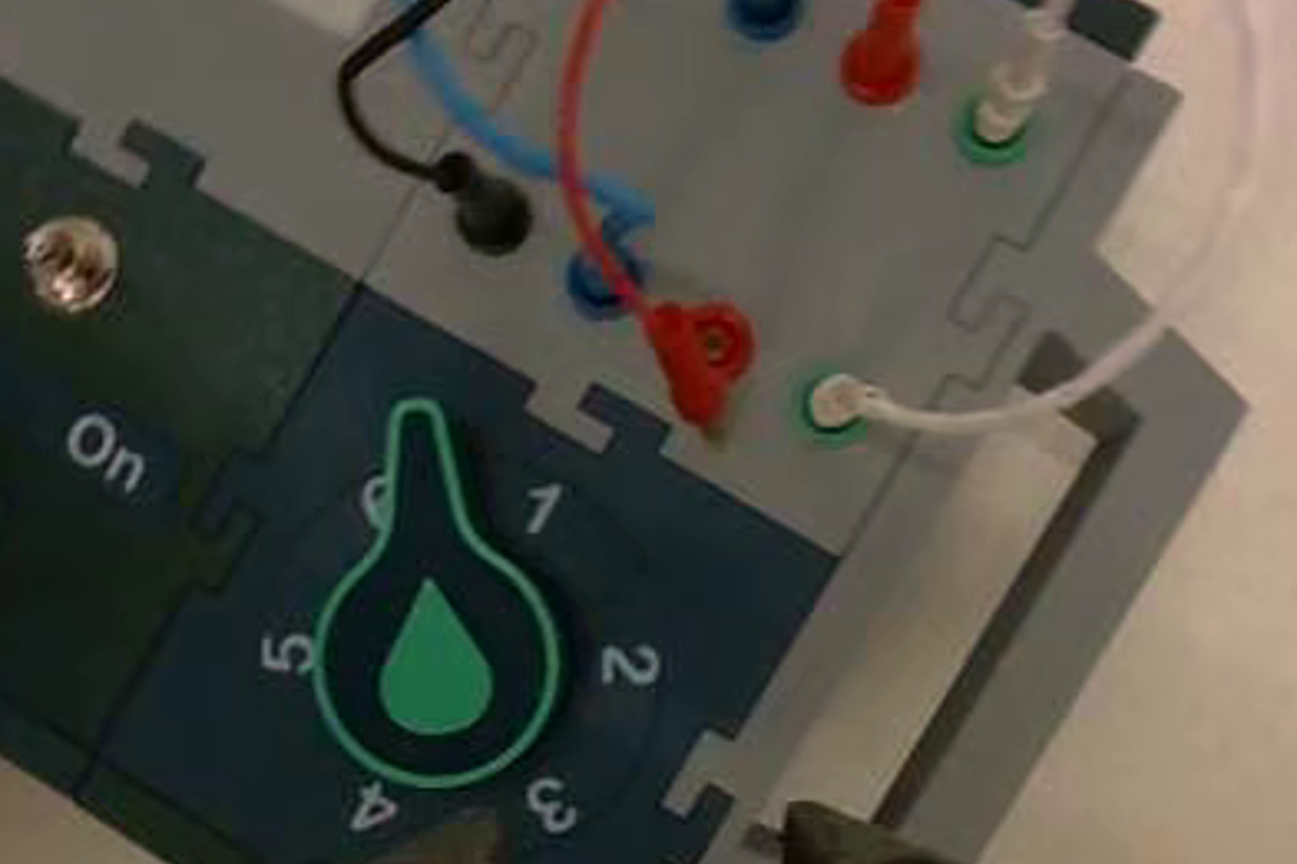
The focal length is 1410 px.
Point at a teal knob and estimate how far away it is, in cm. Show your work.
Pixel: (431, 647)
Opposite edges: (316, 660), (504, 557)
Size in the image = sqrt((504 - 316)^2 + (660 - 557)^2) = 214 px
Actual size ≈ 3.6 cm
Distance = focal length * actual size / size in the image = 1410 * 3.6 / 214 = 23.7 cm
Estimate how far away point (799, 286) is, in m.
0.248
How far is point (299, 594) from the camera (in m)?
0.257
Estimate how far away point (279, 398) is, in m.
0.258
